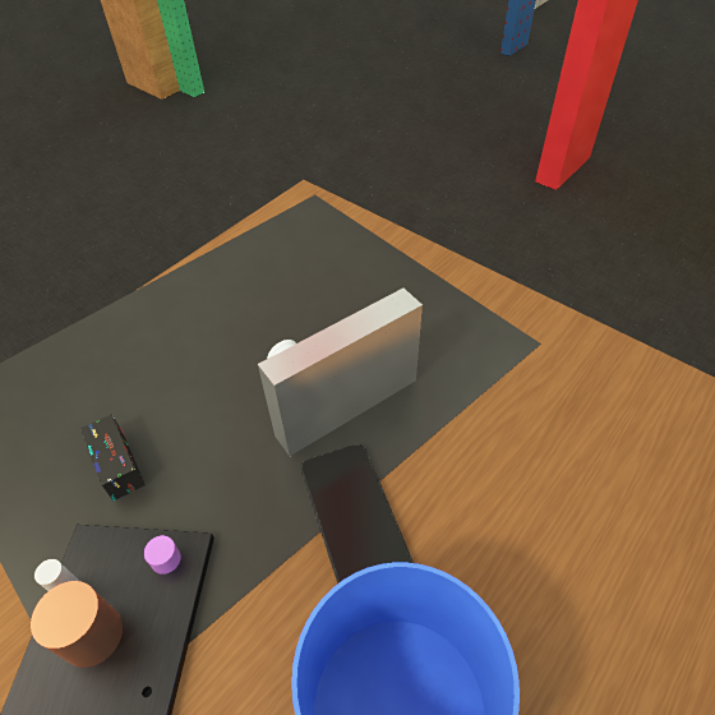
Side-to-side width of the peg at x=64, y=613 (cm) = 4.8
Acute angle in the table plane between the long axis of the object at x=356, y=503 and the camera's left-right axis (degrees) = 71
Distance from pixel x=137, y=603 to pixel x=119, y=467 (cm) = 12.4
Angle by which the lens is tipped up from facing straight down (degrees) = 40
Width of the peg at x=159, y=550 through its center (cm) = 2.6
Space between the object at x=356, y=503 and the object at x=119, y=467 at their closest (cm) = 15.2
